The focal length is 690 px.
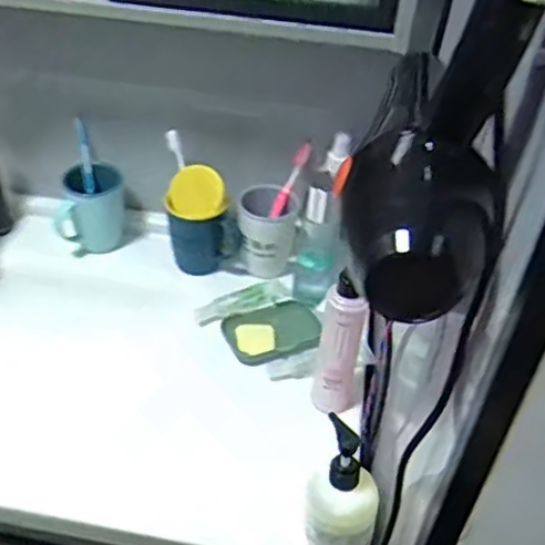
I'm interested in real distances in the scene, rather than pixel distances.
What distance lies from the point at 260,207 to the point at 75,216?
26.6cm

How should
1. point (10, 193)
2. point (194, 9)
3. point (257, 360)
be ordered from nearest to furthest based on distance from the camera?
point (194, 9) < point (257, 360) < point (10, 193)

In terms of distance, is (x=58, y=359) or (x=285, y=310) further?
(x=58, y=359)

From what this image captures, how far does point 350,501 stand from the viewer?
0.60 meters

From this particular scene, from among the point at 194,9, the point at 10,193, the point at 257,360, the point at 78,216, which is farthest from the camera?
the point at 10,193

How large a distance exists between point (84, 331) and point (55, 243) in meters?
0.14

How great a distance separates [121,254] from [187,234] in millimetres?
124

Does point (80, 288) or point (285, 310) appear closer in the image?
point (285, 310)

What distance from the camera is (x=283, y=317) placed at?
0.93 m

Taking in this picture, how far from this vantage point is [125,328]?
103.1cm

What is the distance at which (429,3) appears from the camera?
0.73 metres

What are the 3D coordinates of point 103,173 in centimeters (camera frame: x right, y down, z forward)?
(-24.7, -14.5, 100.7)

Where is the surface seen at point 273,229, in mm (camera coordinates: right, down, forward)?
(0, -58, 945)

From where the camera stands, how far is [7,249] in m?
1.02

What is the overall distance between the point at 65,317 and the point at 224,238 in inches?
10.87

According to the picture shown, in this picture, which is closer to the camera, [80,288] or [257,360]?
[257,360]

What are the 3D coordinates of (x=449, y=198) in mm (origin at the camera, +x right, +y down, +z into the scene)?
(94, -39, 378)

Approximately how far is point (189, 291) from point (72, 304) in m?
0.18

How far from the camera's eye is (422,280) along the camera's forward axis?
1.159 feet

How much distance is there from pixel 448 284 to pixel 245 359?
21.22 inches

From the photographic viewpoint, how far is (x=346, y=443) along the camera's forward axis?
1.926 feet

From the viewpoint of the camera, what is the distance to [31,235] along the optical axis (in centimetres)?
101.8

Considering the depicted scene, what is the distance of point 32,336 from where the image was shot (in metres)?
1.03
